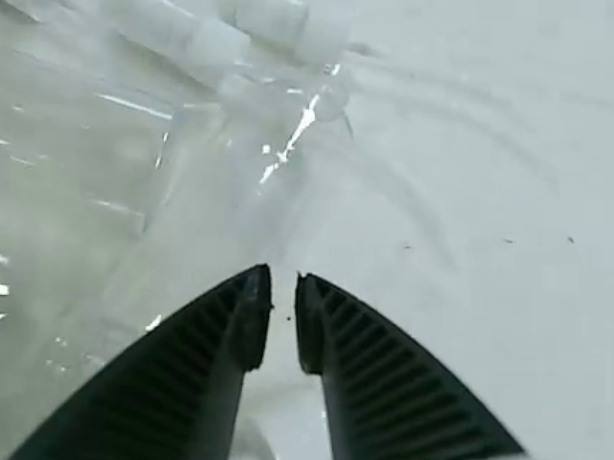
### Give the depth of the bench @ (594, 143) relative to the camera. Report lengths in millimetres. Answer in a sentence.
Measured from the camera, the bench @ (594, 143) is 273 millimetres away.

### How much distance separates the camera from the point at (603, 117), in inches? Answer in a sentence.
The distance between the lens and the point at (603, 117) is 11.0 inches.

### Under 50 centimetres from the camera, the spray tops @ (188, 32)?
yes

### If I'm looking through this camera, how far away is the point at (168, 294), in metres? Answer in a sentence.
In camera coordinates, the point at (168, 294) has a depth of 0.206 metres.

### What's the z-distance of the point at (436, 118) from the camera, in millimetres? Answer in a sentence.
The point at (436, 118) is at a depth of 257 millimetres.

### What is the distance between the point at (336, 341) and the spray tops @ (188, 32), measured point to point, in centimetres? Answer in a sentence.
Between the point at (336, 341) and the spray tops @ (188, 32), the distance is 16.9 centimetres.

